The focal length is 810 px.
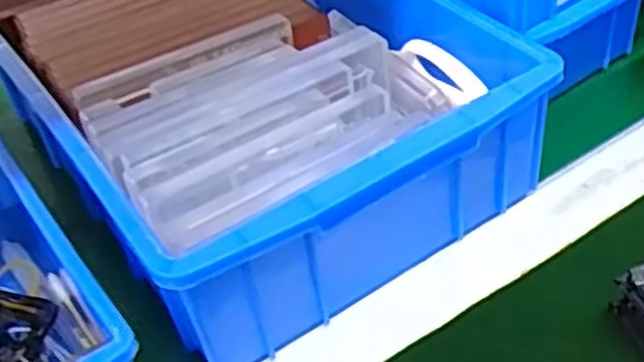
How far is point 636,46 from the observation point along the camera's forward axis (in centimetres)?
50.0

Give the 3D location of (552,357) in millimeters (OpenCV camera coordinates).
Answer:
(101, 77, 338)

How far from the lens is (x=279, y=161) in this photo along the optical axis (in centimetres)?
35.2

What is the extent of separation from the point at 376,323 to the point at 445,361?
0.039 meters

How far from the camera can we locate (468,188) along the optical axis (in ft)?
1.252

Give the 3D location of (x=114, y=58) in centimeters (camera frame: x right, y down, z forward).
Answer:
(-10.1, -6.0, 42.2)

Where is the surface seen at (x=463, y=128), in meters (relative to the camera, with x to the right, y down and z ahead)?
(0.060, -0.022, 0.335)

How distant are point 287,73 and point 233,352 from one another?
0.135 metres

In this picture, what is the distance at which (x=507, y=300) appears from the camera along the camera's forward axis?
1.203ft

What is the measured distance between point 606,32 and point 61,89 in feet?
0.989

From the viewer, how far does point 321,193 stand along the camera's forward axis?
31.4cm

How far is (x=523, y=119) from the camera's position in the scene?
1.233 ft

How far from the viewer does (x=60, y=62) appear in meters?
0.422

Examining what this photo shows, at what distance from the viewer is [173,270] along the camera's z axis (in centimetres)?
29.6

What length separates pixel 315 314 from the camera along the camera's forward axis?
363mm
